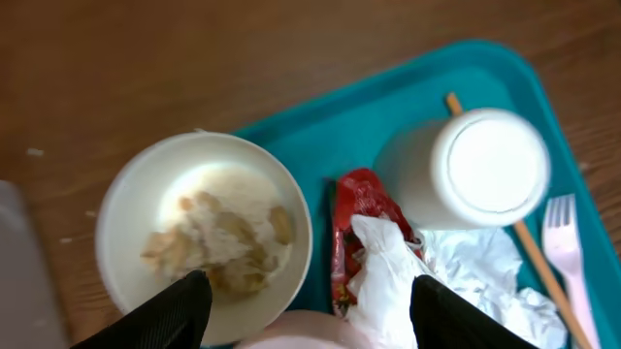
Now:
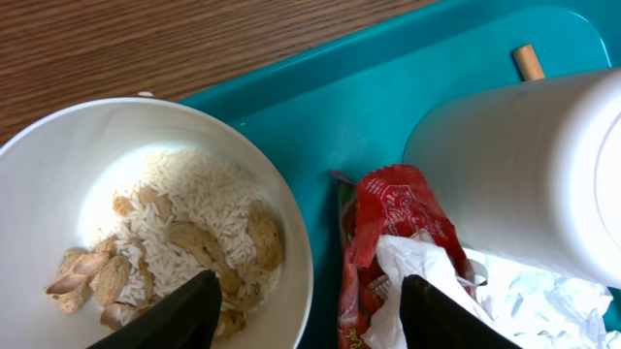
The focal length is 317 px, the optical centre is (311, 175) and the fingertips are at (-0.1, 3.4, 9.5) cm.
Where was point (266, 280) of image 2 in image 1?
[282, 253]
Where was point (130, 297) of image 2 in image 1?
[193, 262]
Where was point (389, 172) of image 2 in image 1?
[357, 173]
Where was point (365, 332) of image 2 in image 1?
[348, 282]
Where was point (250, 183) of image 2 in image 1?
[272, 187]
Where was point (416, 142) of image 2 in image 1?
[381, 157]
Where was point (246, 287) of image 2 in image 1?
[269, 258]
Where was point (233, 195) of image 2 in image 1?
[260, 195]
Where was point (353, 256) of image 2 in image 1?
[337, 227]
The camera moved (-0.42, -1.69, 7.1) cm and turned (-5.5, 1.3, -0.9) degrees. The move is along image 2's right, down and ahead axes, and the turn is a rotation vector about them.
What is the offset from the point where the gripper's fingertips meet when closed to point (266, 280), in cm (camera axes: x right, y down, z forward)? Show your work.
In image 1: (282, 253)
Lens distortion: small
Corrected for the turn = (282, 253) rotated by (5.5, -1.3, 0.9) degrees = (274, 221)
Shift in y = 221 − 280 = -59 px
Pixels from centre = 221 − 175 = 46 px
Depth = (focal length × move down − pixels from centre × move ahead) ÷ shift = (317 × (-1.69) − 46 × 7.1) ÷ (-59) = (-535.73 − 326.6) ÷ (-59) = -862.33 ÷ (-59) = 14.6 cm
Right of the camera = (x − centre x) × depth ÷ focal length = (266 − 311) × 14.6 ÷ 317 = -2.1 cm
Down from the camera = (y − centre y) × depth ÷ focal length = (280 − 175) × 14.6 ÷ 317 = 4.8 cm
Offset = (right, down, depth) − fingertips = (-2.1, 4.8, 14.6) − (-0.1, 3.4, 9.5) = (-2.0, 1.4, 5.1) cm
Between the fingers? no
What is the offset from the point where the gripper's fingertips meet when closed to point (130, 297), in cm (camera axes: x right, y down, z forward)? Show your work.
In image 1: (193, 262)
Lens distortion: small
Corrected for the turn = (193, 262) rotated by (5.5, -1.3, 0.9) degrees = (186, 229)
Shift in y = 229 − 297 = -68 px
Pixels from centre = 229 − 175 = 54 px
Depth = (focal length × move down − pixels from centre × move ahead) ÷ shift = (317 × (-1.69) − 54 × 7.1) ÷ (-68) = (-535.73 − 383.4) ÷ (-68) = -919.13 ÷ (-68) = 13.5 cm
Right of the camera = (x − centre x) × depth ÷ focal length = (130 − 311) × 13.5 ÷ 317 = -7.7 cm
Down from the camera = (y − centre y) × depth ÷ focal length = (297 − 175) × 13.5 ÷ 317 = 5.2 cm
Offset = (right, down, depth) − fingertips = (-7.7, 5.2, 13.5) − (-0.1, 3.4, 9.5) = (-7.6, 1.8, 4.0) cm
Between the fingers? no
